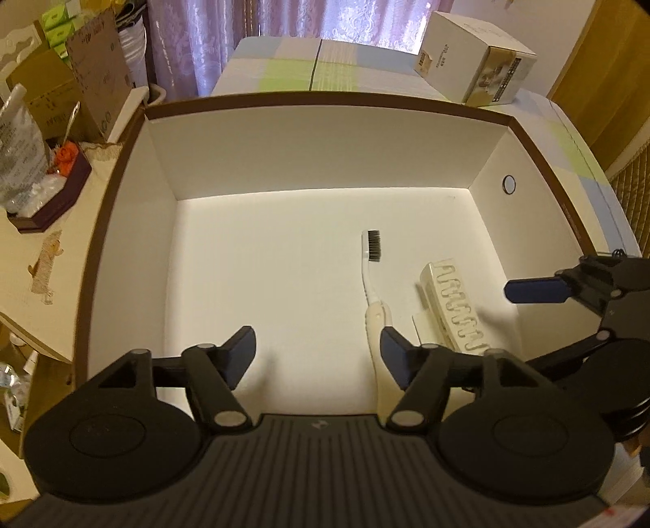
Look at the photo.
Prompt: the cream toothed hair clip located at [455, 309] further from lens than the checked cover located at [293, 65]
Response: No.

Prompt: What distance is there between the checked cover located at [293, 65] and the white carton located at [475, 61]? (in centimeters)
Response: 30.0 cm.

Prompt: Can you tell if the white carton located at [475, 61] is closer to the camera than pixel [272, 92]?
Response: No.

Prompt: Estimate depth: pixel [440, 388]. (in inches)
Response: 2.9 in.

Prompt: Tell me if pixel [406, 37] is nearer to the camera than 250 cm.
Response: Yes.

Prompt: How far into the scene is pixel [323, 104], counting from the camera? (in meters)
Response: 0.216 m.

